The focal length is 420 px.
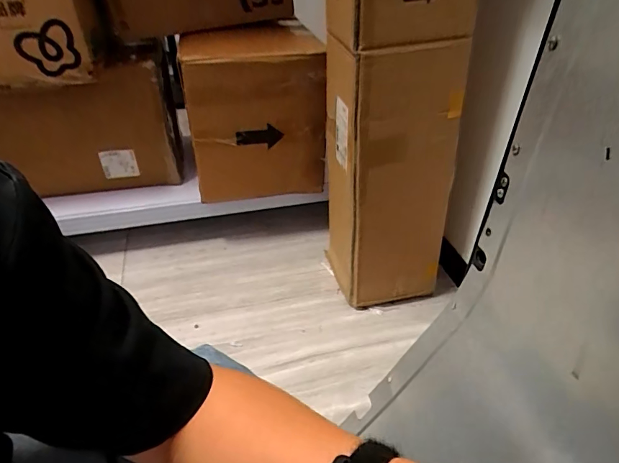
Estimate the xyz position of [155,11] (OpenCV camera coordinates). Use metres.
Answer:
(-0.361, -0.518, 0.979)

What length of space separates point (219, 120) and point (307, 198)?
0.306 m

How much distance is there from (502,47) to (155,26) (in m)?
0.776

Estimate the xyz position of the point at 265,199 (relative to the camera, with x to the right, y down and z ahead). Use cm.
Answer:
(-11.0, -8.1, 105.0)

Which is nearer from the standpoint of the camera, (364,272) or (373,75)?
(373,75)

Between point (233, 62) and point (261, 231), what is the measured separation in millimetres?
463

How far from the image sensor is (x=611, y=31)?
21.9cm

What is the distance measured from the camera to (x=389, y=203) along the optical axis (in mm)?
813

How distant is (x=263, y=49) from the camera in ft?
2.919

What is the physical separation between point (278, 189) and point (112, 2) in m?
0.521

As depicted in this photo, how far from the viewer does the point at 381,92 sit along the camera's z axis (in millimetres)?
725

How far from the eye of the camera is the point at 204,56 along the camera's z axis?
2.765 ft

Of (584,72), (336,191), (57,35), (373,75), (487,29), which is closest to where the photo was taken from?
(584,72)

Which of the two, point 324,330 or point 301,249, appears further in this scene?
point 301,249

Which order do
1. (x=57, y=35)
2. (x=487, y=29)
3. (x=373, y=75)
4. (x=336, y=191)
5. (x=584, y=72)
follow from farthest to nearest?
(x=336, y=191) > (x=57, y=35) > (x=373, y=75) > (x=487, y=29) > (x=584, y=72)

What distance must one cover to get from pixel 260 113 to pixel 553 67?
71.3 centimetres

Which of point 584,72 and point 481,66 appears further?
point 481,66

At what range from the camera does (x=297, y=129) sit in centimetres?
93.2

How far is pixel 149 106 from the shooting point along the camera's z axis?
0.937 metres

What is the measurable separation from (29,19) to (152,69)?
8.89 inches

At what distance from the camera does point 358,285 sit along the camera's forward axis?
0.909m

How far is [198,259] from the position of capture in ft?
3.511

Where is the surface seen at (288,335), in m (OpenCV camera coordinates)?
(-0.045, 0.221, 0.888)
